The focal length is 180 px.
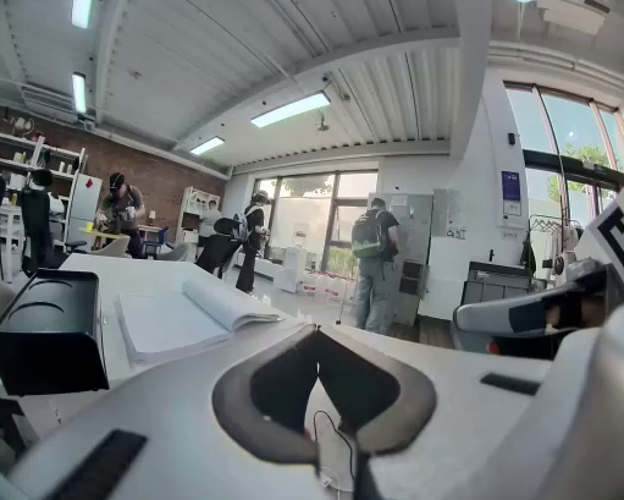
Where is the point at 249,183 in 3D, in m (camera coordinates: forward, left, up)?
(4.521, 1.646, 1.723)

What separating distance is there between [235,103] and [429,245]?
3256 mm

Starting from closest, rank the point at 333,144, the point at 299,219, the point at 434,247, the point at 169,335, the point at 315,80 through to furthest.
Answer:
the point at 169,335
the point at 315,80
the point at 434,247
the point at 333,144
the point at 299,219

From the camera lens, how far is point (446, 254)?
2.058m

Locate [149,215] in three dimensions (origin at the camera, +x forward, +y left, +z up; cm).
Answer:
(326.1, 359.6, 69.3)

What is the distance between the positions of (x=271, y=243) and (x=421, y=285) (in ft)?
10.864

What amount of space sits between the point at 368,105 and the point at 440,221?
181.0 cm

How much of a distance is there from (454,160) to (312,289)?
123.77 inches

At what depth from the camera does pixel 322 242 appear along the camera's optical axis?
3721 millimetres

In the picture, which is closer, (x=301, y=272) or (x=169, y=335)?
(x=169, y=335)

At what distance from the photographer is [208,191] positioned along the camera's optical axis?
4.383 metres

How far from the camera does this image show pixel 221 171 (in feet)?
15.033

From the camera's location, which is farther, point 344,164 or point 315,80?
point 344,164

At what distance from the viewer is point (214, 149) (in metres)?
3.723

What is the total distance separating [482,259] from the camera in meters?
1.816

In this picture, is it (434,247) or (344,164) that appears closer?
(434,247)

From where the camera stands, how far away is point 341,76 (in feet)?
5.016

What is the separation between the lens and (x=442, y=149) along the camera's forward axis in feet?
7.383

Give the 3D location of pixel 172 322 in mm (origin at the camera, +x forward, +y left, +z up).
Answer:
(313, 280, -151)

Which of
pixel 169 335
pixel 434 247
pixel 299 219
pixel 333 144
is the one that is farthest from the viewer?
pixel 299 219

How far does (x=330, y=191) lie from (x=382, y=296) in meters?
2.624

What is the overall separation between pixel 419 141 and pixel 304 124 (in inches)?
74.48

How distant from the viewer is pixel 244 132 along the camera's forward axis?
2975mm
